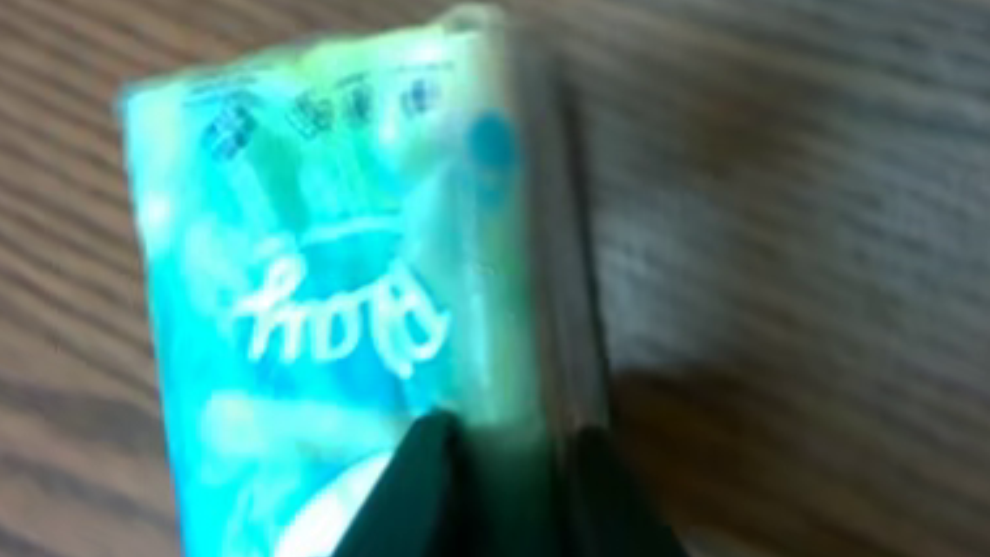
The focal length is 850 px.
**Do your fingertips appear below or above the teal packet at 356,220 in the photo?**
below

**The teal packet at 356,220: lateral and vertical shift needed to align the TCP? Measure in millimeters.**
left by 20; up by 26

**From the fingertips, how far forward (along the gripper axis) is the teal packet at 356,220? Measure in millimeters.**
10

